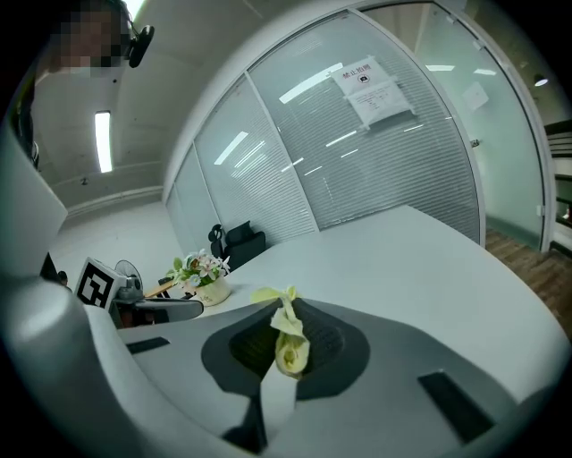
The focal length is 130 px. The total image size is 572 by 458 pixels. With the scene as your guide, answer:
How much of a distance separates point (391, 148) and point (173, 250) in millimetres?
4143

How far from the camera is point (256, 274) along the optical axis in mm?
589

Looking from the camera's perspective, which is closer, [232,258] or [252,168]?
[252,168]

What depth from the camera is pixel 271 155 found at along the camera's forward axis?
97.6 centimetres

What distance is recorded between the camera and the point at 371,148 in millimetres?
654

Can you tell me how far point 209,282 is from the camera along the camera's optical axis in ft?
1.345

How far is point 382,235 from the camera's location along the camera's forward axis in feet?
1.397

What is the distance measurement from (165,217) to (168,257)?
102.1cm

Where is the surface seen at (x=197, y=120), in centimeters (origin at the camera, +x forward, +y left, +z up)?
(130.0, 118.9, 147.6)

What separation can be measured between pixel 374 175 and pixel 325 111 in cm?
52.8

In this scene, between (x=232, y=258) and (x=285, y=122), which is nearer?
(x=285, y=122)

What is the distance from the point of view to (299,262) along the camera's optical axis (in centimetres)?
52.1

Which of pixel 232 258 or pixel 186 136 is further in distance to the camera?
pixel 186 136

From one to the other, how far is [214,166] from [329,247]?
5.036 ft

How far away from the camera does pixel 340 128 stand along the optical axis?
0.700 m

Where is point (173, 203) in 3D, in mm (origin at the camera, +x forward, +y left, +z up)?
(2394, 2456, 600)

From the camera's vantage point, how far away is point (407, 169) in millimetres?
586

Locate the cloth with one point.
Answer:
(290, 340)
